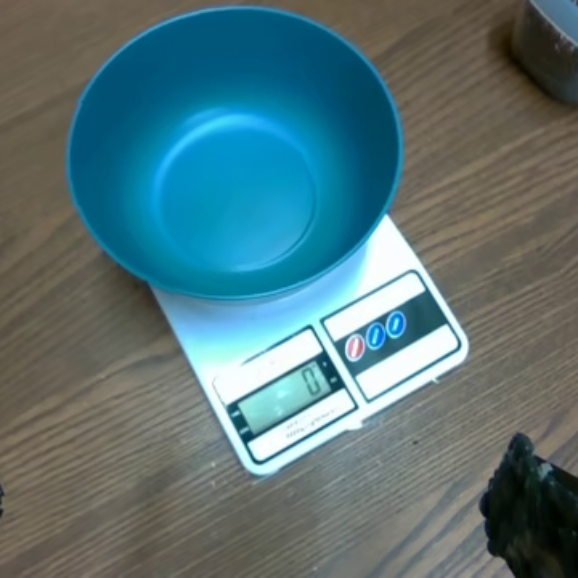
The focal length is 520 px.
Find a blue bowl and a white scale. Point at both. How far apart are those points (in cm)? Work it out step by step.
Blue bowl: at (238, 138), depth ≈ 33.0 cm
White scale: at (309, 358), depth ≈ 30.7 cm
Gap across the image ≈ 14.2 cm
Depth gap = 33.0 - 30.7 = 2.3 cm
Straight-line distance = √(gap across the image² + depth gap²) = √(14.2² + 2.3²) = 14.4 cm
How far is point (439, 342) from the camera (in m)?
0.310
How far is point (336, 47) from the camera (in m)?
0.278
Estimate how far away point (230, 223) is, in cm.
31.5
